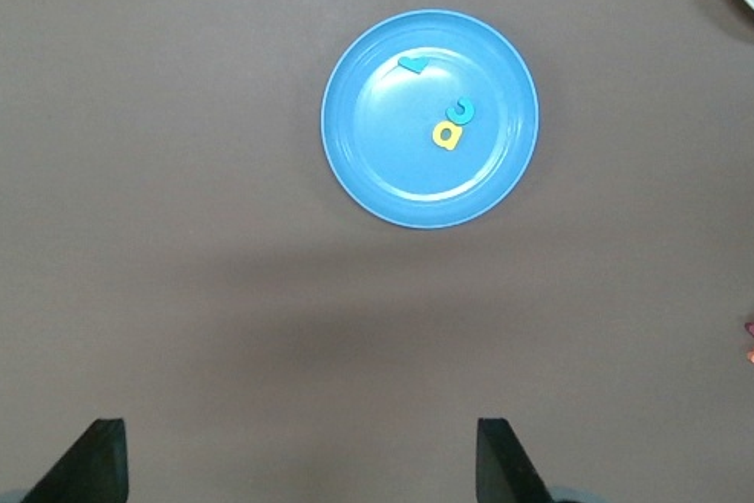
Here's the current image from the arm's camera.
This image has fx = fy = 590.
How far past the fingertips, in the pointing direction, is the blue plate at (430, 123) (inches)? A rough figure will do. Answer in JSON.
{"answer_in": 16}

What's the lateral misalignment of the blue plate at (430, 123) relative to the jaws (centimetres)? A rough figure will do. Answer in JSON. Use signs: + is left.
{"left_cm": -9}

